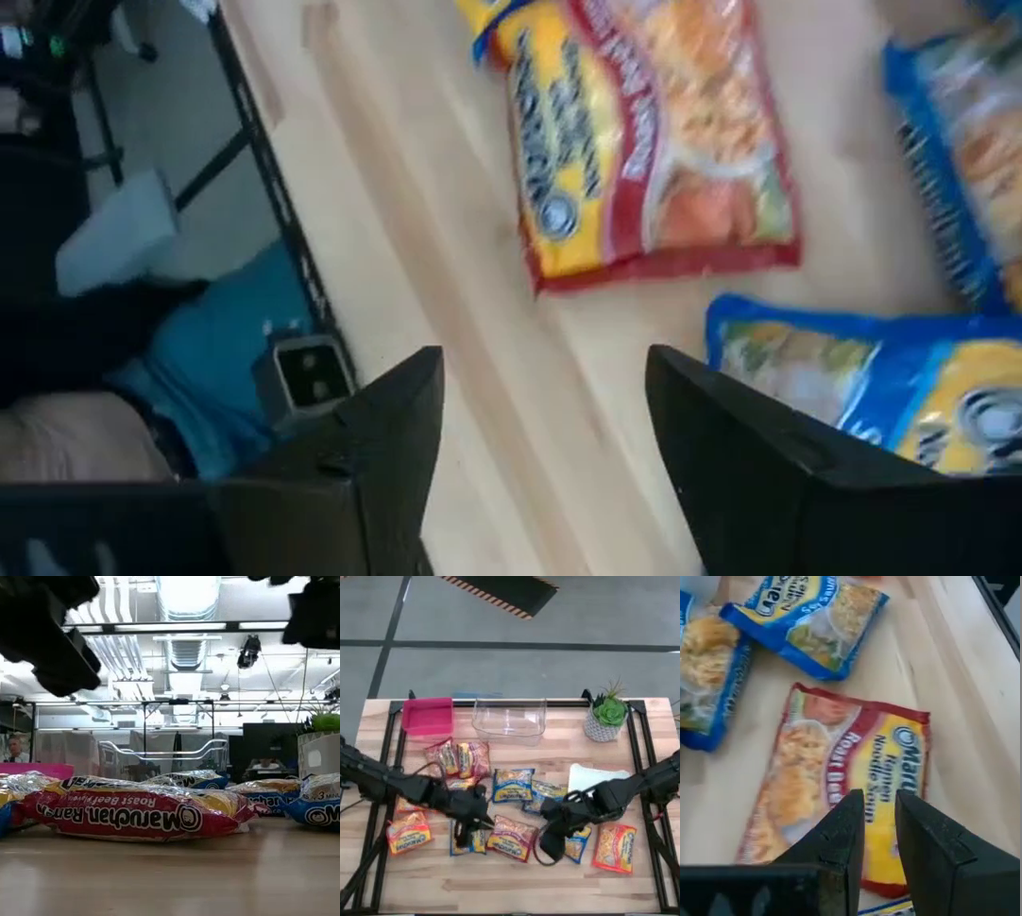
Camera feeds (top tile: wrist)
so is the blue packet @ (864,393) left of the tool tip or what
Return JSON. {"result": false}
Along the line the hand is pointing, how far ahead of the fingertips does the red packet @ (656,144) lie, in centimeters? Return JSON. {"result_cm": 12.4}
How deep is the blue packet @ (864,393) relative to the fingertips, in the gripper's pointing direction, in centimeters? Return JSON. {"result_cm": 5.2}
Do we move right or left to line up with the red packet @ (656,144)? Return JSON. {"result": "right"}
